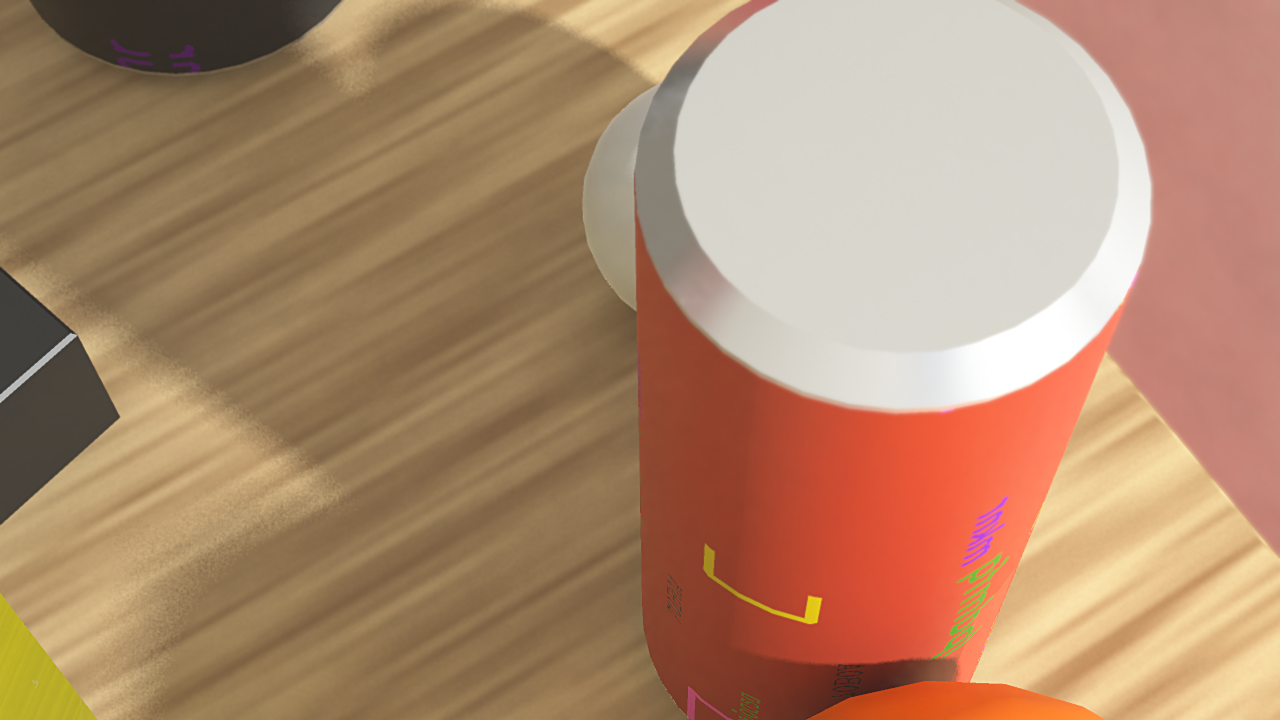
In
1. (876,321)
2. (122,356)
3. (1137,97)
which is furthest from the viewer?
(1137,97)

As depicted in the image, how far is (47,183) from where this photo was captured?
0.37 m

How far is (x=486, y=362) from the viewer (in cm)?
35.6

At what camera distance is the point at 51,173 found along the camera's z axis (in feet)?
1.22

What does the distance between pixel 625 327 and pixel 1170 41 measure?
0.46 m

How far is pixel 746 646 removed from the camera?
0.28 metres

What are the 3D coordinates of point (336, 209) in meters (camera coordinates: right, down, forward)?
(-0.053, -0.026, 0.369)

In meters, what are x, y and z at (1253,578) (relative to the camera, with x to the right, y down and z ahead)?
(0.097, 0.035, 0.337)

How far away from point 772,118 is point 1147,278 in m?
0.67

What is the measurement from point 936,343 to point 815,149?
2.5 centimetres

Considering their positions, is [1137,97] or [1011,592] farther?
[1137,97]

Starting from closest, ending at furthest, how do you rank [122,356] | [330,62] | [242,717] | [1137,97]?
[242,717] → [122,356] → [330,62] → [1137,97]

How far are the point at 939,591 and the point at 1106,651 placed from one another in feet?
0.28

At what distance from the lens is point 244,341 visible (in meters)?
0.36

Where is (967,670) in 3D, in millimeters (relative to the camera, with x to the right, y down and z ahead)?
(47, 44, 305)

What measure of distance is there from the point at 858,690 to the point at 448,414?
0.319 ft

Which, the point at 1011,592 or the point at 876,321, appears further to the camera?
the point at 1011,592

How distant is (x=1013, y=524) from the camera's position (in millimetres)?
250

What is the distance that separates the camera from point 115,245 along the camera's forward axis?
366mm

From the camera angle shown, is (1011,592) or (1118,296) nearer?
(1118,296)

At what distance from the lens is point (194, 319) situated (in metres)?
0.36

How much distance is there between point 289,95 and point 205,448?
2.75 inches

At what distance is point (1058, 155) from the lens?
0.706 ft
